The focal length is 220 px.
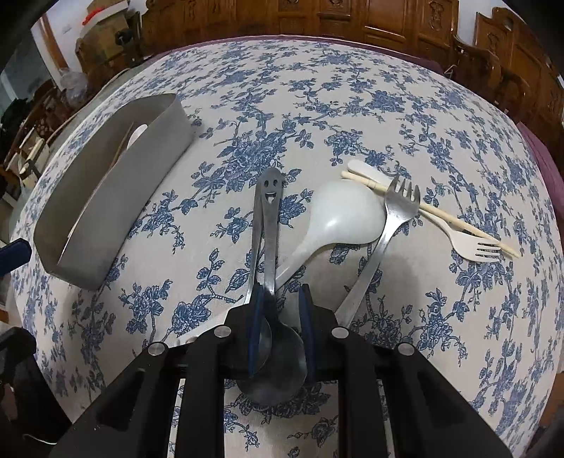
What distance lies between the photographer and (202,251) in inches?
5.87

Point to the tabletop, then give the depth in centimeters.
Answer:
[352, 106], 21.1 centimeters

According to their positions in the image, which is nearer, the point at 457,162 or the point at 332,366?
the point at 332,366

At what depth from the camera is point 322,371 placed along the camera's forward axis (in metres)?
0.065

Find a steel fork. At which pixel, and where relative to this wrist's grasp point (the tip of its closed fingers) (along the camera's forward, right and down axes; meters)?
(391, 218), offset (0.005, 0.074, -0.049)

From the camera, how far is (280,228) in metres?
0.151

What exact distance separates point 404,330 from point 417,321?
0.012 meters

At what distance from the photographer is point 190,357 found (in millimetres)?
63

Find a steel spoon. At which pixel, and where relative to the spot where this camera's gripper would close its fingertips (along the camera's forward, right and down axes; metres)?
[269, 226], offset (0.023, -0.009, -0.045)

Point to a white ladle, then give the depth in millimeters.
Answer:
(340, 218), 129 millimeters

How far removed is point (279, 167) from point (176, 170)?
0.103 m

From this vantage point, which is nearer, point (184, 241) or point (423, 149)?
point (184, 241)

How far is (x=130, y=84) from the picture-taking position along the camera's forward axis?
395 mm

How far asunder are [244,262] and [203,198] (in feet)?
0.222

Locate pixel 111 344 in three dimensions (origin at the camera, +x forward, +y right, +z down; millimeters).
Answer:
(121, -138, 87)

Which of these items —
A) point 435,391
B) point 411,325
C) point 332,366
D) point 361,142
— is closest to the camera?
point 435,391

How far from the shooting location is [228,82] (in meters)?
0.267

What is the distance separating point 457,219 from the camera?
13.4cm

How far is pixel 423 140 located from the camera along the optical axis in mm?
182

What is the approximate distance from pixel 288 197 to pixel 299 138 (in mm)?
70

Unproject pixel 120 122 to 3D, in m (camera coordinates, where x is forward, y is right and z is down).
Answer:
(0.194, -0.209, -0.151)
